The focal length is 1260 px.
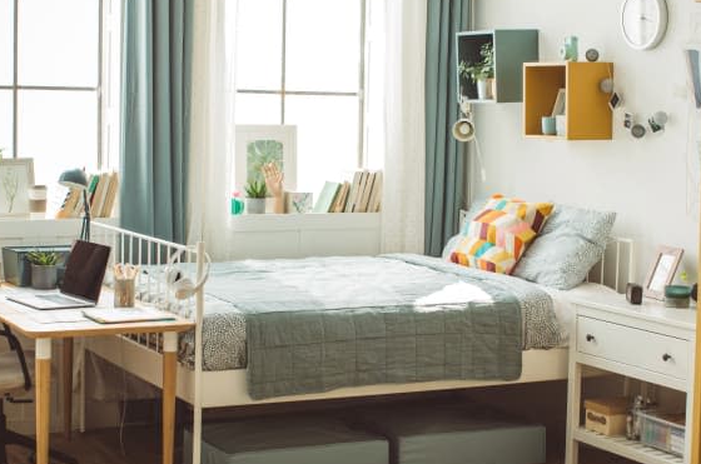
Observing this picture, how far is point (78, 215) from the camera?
5284 millimetres

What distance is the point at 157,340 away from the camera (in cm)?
435

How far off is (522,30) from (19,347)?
8.36 ft

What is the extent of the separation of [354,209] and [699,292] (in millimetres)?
2253

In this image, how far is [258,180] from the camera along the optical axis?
5705mm

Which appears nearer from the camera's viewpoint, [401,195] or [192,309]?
[192,309]

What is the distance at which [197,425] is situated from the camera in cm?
419

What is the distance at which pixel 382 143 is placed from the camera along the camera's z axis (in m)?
5.91

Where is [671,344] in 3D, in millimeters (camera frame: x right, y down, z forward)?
(1070, 375, 4194)

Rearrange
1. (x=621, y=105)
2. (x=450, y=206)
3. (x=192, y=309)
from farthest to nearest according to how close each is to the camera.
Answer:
(x=450, y=206) > (x=621, y=105) > (x=192, y=309)

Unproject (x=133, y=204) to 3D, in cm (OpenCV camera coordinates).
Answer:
(-91, -12, 531)

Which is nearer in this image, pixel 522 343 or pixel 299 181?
pixel 522 343

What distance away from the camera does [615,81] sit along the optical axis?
507 centimetres

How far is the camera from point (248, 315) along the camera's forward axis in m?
4.22

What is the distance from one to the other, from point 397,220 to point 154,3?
152 cm

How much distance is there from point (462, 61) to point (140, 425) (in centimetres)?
217

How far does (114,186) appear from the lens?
5313mm

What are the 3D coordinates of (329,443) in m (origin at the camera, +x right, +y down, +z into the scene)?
(-0.07, 0.76, 4.56)

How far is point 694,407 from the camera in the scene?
3969mm

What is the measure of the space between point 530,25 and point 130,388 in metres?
2.35

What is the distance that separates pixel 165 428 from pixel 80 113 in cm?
185

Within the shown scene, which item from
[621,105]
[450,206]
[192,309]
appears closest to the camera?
[192,309]
